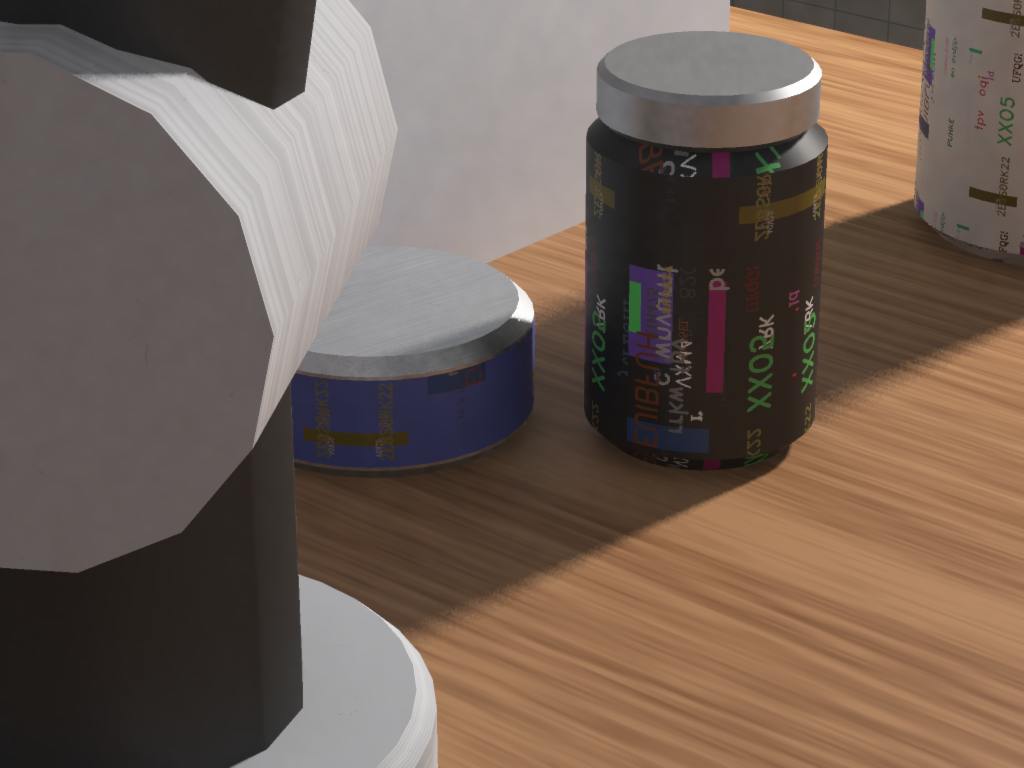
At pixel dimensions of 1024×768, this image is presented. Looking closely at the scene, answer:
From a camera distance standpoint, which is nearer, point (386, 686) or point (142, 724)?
point (142, 724)

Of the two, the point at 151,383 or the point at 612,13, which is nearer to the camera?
the point at 151,383

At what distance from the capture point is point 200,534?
0.494 metres

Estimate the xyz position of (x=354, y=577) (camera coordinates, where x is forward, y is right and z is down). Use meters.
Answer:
(0.659, -0.039, 0.047)

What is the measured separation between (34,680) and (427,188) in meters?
0.338

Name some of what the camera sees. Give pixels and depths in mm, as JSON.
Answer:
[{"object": "jar", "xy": [704, 248], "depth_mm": 679}]

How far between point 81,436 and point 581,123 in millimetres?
424

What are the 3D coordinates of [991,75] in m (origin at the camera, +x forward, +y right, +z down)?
(0.816, 0.146, -0.094)

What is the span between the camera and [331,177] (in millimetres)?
490

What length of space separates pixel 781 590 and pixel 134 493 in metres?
0.233

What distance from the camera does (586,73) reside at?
33.70 inches

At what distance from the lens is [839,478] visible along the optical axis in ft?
2.320

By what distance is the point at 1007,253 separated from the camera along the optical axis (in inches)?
32.90

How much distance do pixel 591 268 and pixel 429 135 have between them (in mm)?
120

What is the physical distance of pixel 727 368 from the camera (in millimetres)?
693

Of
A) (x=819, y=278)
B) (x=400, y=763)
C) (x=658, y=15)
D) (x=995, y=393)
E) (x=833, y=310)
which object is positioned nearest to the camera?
(x=400, y=763)

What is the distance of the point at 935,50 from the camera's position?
2.745 feet

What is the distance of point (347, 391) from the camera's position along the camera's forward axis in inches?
27.31
